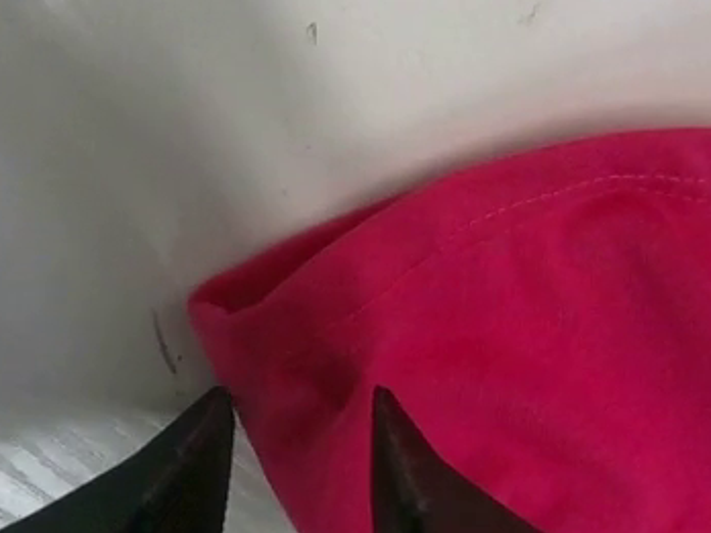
<question>distance from camera to the surface at x=184, y=358?</question>
<answer>Maybe 14.0 cm.</answer>
<question>distance from camera to the surface at x=152, y=309?</question>
<answer>Maybe 13.4 cm.</answer>
<question>distance from camera to the surface at x=554, y=476?</question>
<answer>Maybe 17.7 cm.</answer>
<question>distance from camera to the surface at x=299, y=346?</question>
<answer>Maybe 14.2 cm.</answer>
<question>distance from camera to the surface at x=440, y=531?</question>
<answer>Maybe 8.1 cm.</answer>
<question>distance from camera to the surface at x=362, y=9?</question>
<answer>Maybe 13.1 cm.</answer>
<question>does the surface at x=201, y=458 exceed 20 cm in distance from the camera
Yes or no?</question>
<answer>No.</answer>
